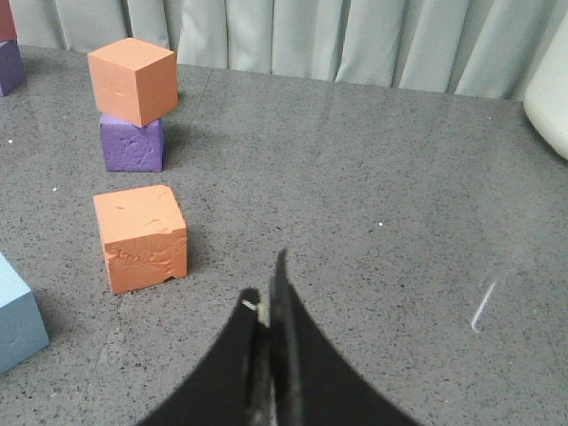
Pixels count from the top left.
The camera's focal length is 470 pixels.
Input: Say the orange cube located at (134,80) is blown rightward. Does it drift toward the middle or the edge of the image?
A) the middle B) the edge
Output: A) the middle
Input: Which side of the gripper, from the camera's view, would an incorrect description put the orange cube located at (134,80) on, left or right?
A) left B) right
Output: B) right
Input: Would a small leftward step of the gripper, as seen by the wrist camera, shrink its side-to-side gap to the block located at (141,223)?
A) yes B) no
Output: A) yes
